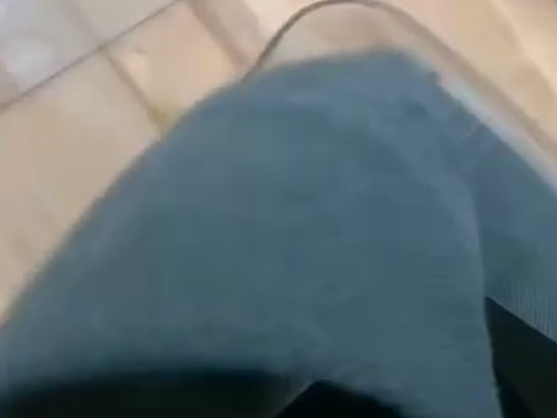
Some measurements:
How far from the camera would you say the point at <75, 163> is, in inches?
The distance from the camera to the point at <75, 163> is 11.1 inches.

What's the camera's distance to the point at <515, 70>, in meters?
Along the camera's viewing axis, the point at <515, 70> is 0.304 meters out.

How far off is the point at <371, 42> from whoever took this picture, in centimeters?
The point at <371, 42> is at a depth of 30.2 centimeters.

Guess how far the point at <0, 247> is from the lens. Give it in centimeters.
From where the picture was taken, the point at <0, 247> is about 27.4 centimeters away.

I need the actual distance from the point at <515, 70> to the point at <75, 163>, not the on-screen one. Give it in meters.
The point at <515, 70> and the point at <75, 163> are 0.236 meters apart.

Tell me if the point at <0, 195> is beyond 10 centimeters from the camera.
yes

